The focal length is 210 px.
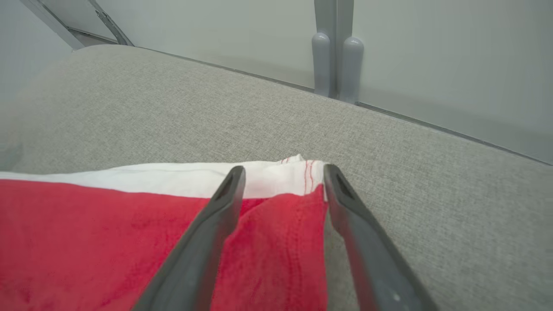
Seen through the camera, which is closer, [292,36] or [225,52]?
[292,36]

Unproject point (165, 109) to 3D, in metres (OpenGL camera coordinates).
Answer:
(-0.111, 0.045, -0.210)

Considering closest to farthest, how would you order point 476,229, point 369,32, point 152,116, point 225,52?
point 476,229 < point 152,116 < point 369,32 < point 225,52

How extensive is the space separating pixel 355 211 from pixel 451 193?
0.272 ft

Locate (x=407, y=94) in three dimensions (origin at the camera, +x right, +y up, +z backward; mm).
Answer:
(259, 119, -419)

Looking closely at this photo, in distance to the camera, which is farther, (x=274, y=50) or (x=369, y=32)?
(x=274, y=50)

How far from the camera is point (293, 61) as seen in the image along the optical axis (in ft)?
1.711

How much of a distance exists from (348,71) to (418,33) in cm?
14.7

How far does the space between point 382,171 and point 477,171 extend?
0.056 meters

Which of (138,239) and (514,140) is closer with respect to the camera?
(138,239)

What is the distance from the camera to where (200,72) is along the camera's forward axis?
9.48 inches

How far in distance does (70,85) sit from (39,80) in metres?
0.130

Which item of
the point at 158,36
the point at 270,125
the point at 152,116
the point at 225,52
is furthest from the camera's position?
the point at 158,36

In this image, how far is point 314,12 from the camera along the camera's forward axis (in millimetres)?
392

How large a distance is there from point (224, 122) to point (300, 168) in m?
0.089

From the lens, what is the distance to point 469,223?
11.1 cm

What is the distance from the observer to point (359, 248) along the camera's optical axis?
2.75 inches

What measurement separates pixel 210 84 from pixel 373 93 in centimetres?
37.5

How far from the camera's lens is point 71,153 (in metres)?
0.204

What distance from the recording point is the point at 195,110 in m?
0.201

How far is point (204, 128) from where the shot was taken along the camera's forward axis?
0.185 m

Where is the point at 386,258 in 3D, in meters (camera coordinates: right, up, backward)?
(0.032, -0.031, -0.063)

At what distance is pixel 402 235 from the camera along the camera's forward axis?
11.3 centimetres
